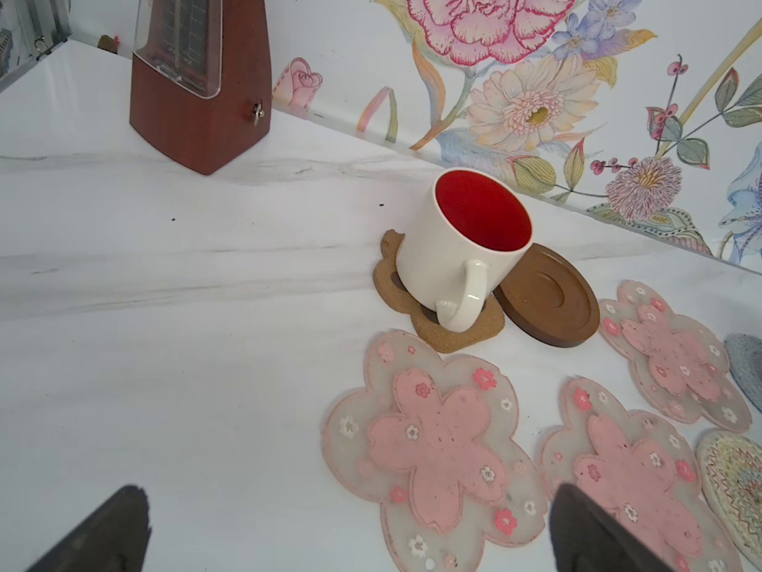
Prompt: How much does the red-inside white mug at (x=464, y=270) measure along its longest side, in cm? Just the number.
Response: 10.9

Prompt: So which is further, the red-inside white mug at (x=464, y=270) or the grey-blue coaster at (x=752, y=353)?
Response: grey-blue coaster

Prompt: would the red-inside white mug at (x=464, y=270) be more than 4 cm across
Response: yes

